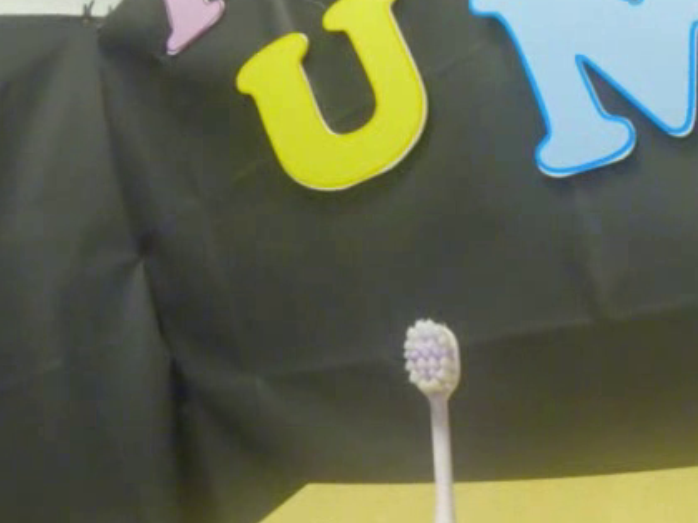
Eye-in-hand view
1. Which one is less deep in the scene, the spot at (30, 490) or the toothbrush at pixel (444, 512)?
It looks like the toothbrush at pixel (444, 512) is nearer.
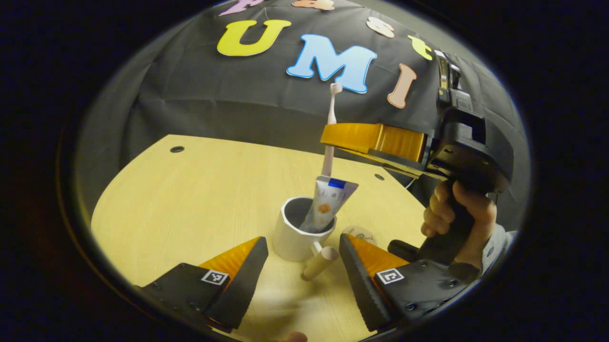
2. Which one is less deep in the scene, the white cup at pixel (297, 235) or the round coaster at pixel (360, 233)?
It looks like the white cup is nearer.
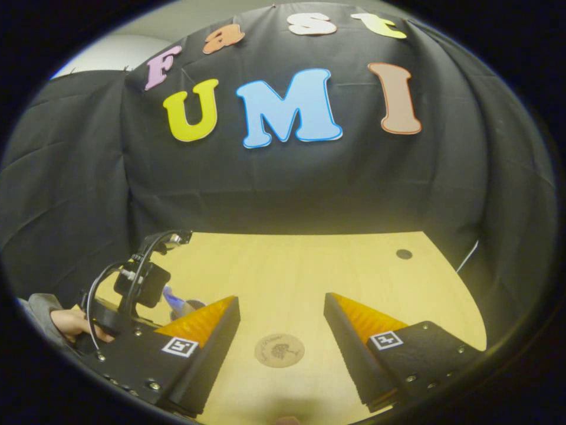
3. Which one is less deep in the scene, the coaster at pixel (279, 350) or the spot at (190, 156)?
It looks like the coaster at pixel (279, 350) is nearer.
